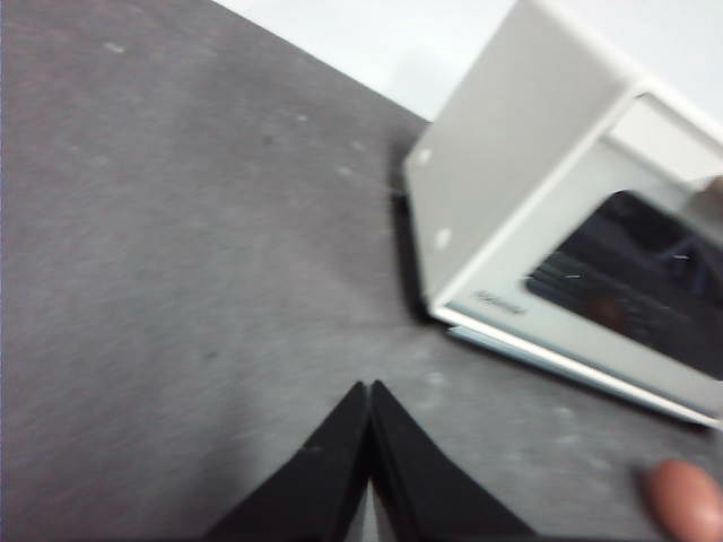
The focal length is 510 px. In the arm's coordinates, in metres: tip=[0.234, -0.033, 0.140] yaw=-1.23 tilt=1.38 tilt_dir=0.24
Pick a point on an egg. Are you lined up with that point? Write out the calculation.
Egg: pixel (686, 500)
Where the gripper would land, going straight down: below the image
Error right in the image ≈ 0.297 m
Error up in the image ≈ 0.122 m
Image right, in the arm's axes = (cos(yaw), sin(yaw)) = (cos(-1.23), sin(-1.23)) = (0.334, -0.942)
Image up, in the arm's axes = (-sin(yaw), cos(yaw)) = (0.942, 0.334)
Move = error right · image right + error up · image up = 0.297 · (0.334, -0.942) + 0.122 · (0.942, 0.334) = (0.214, -0.239) m
Target = tip + move = (0.234, -0.033) + (0.214, -0.239) = (0.448, -0.272) m
Length of the move = √(0.214² + (-0.239)²) = 0.321 m
Lined up (within 0.02 m)? 0.321 ≥ 0.02, so no
